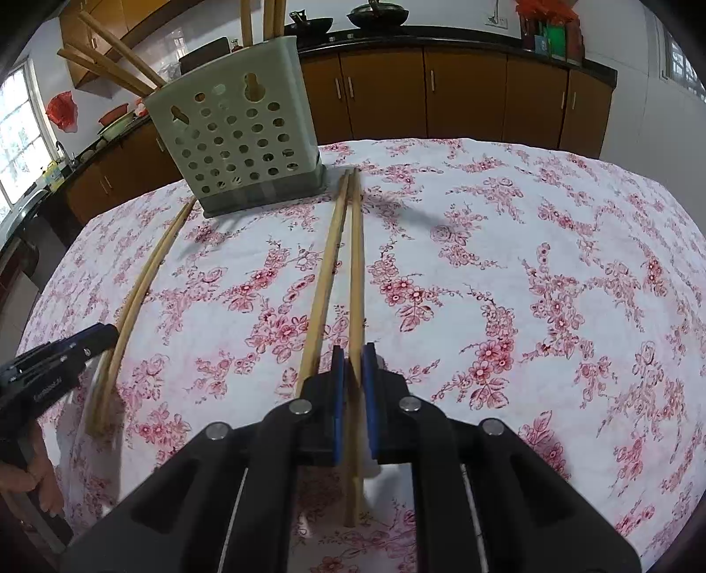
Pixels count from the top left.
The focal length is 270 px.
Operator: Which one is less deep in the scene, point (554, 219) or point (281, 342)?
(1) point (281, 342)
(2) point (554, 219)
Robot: 1
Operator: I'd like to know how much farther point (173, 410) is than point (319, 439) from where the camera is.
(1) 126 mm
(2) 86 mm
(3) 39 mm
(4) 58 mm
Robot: 4
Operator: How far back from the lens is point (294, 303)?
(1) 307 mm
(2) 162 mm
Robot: 2
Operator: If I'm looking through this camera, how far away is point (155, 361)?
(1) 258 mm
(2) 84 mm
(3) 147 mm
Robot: 3
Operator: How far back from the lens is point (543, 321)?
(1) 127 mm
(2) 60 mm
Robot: 1
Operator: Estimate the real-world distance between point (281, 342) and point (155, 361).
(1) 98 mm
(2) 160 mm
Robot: 1
